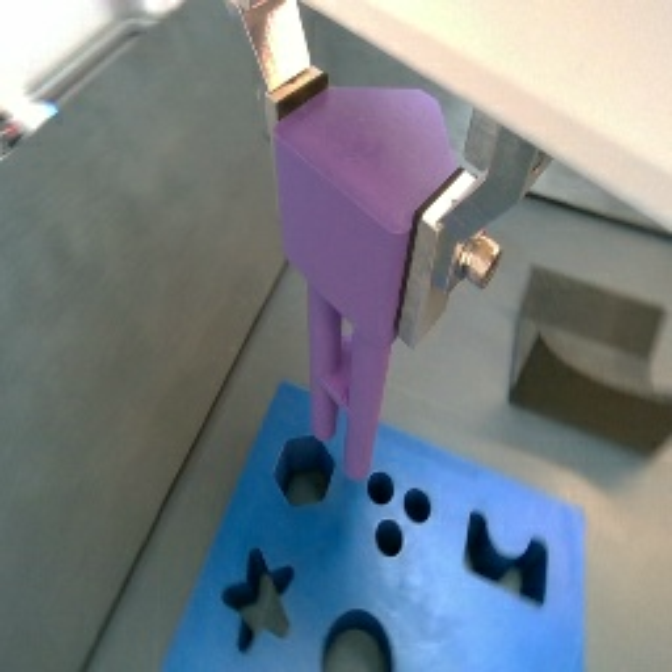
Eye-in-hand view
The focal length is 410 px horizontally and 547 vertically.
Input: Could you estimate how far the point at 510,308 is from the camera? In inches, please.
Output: around 16.7 in
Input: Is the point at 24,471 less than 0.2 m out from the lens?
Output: no
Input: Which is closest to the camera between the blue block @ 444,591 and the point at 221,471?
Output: the blue block @ 444,591
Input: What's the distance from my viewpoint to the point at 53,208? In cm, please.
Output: around 28.4 cm
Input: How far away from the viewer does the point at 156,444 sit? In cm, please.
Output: around 33.2 cm
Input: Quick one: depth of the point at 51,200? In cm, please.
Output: around 28.3 cm
